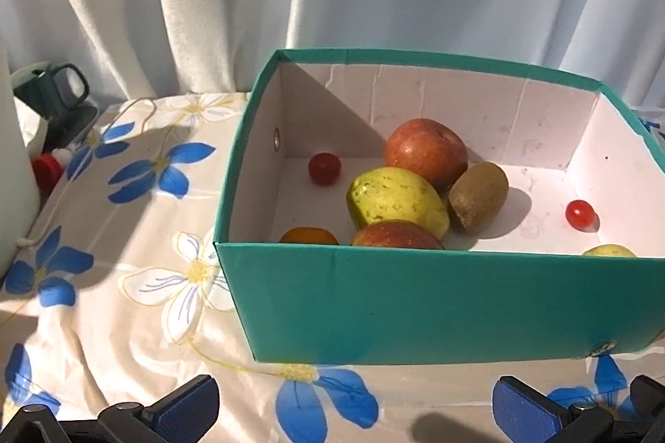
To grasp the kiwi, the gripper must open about 4.0 centimetres.
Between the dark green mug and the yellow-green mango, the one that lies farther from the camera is the dark green mug.
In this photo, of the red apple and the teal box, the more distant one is the red apple.
